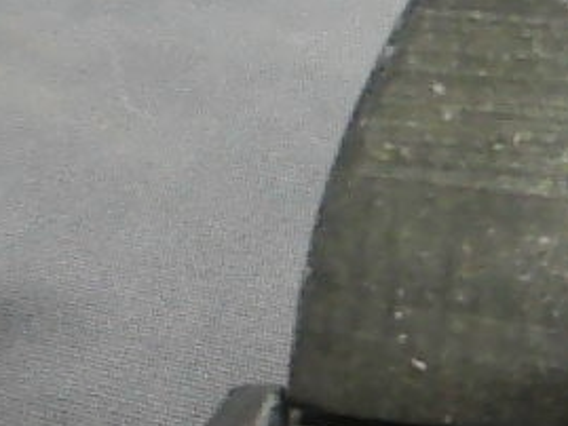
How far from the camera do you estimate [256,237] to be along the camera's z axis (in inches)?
19.22

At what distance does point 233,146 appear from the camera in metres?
0.536

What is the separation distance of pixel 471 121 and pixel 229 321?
1.151 ft

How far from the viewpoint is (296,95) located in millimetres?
561

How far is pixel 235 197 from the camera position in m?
0.508

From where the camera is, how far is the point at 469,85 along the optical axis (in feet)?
0.362

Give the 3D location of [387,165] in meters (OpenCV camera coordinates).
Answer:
(0.011, -0.005, 0.113)

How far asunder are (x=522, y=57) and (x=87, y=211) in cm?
42.0

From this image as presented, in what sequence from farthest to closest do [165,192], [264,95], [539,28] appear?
[264,95] > [165,192] > [539,28]

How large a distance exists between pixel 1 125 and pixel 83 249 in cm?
10.9

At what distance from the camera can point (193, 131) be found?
0.548 meters

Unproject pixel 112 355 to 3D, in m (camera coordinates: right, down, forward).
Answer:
(-0.070, 0.059, 0.450)

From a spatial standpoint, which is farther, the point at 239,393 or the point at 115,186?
the point at 115,186

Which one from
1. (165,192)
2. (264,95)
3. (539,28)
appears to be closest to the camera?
(539,28)

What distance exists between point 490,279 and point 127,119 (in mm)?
462

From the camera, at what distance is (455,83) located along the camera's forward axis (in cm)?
11.1

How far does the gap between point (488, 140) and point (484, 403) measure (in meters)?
0.030

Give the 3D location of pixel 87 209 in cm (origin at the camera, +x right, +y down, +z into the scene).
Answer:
(-9.2, -0.2, 51.4)

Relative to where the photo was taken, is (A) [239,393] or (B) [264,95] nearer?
(A) [239,393]

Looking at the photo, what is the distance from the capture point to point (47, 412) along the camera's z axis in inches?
17.12

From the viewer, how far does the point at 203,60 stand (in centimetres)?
59.2
